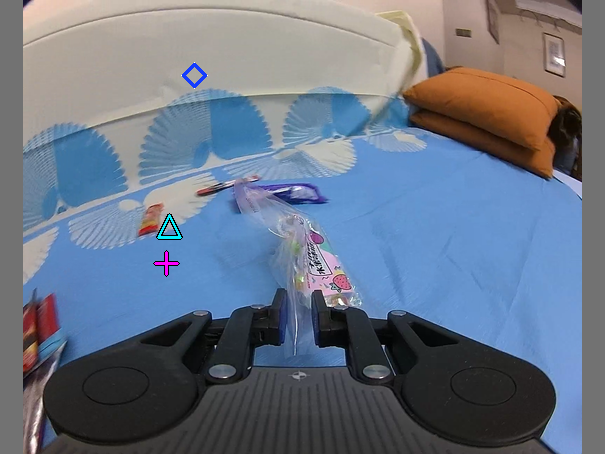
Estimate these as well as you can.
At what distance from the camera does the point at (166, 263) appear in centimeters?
24.2
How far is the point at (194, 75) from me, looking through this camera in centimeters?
38.8
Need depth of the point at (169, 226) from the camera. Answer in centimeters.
30.1
